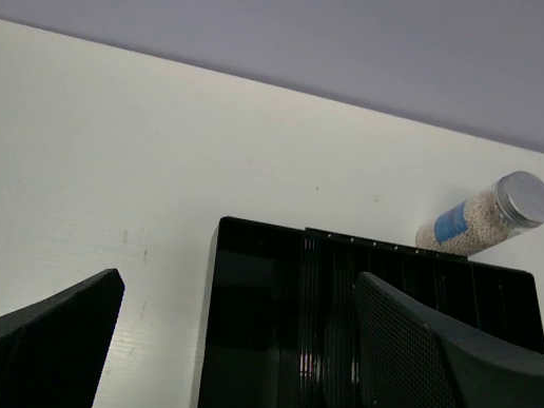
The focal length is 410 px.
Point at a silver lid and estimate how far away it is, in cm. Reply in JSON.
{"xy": [524, 196], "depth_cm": 39.6}
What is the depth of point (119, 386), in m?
0.380
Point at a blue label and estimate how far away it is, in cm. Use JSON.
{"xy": [449, 225], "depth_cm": 47.0}
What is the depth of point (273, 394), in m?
0.411
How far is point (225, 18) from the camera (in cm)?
47.2
